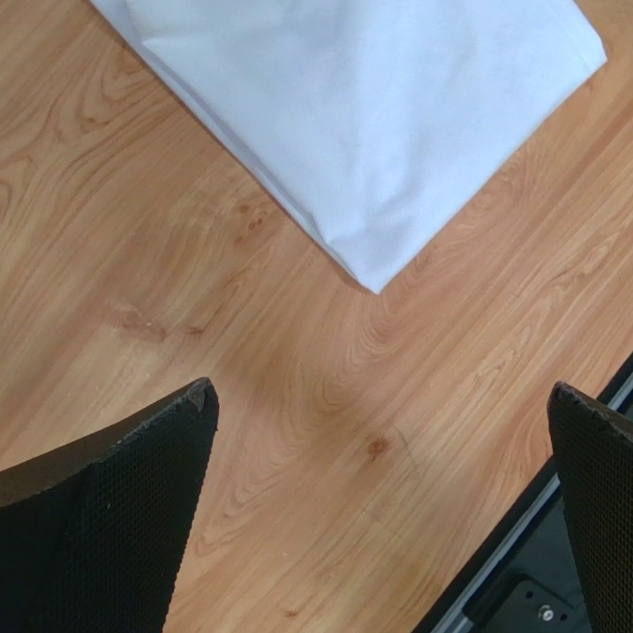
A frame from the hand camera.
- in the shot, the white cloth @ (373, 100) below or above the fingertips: above
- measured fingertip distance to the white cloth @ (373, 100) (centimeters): 25
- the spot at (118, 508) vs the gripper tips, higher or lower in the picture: lower
